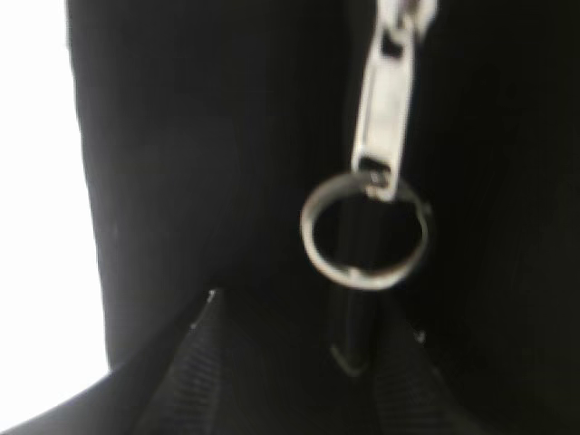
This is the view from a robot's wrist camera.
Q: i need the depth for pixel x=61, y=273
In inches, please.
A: 6.0
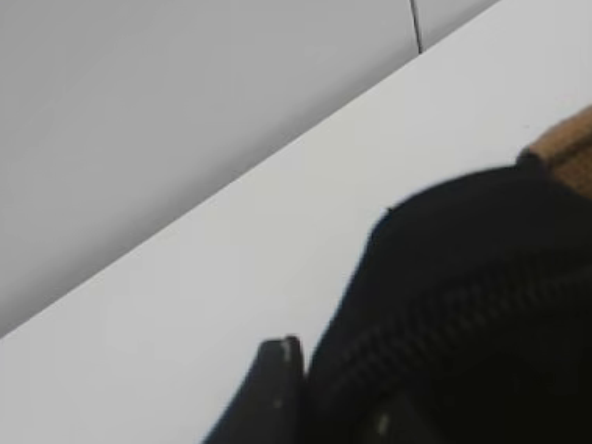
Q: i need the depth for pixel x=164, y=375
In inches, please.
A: 13.1
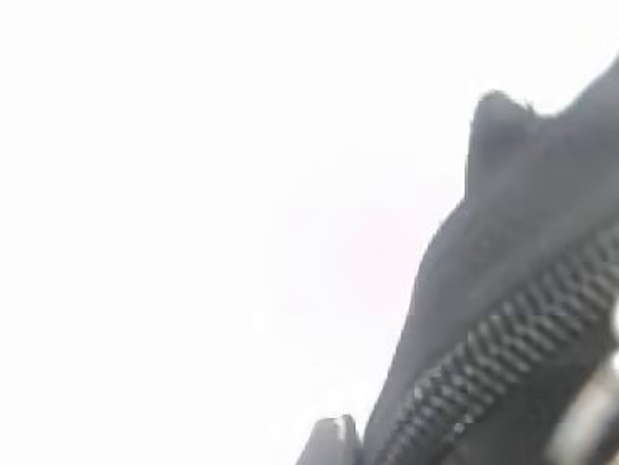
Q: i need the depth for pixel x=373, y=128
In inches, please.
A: 13.9
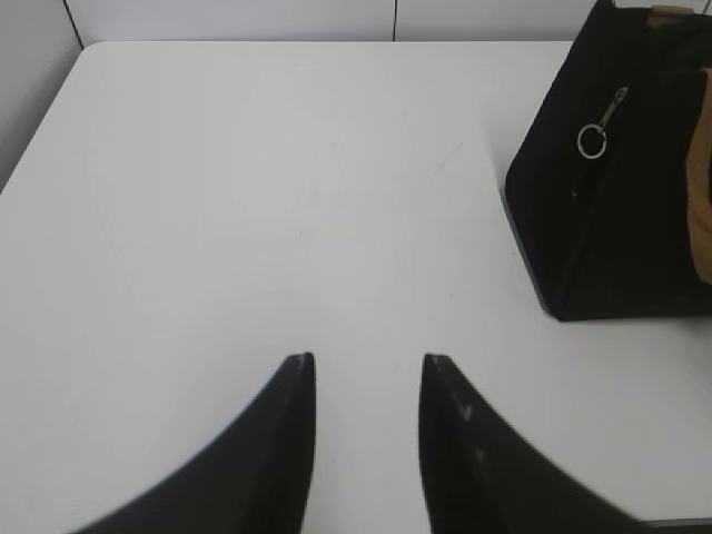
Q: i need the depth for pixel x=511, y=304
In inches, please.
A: 14.8
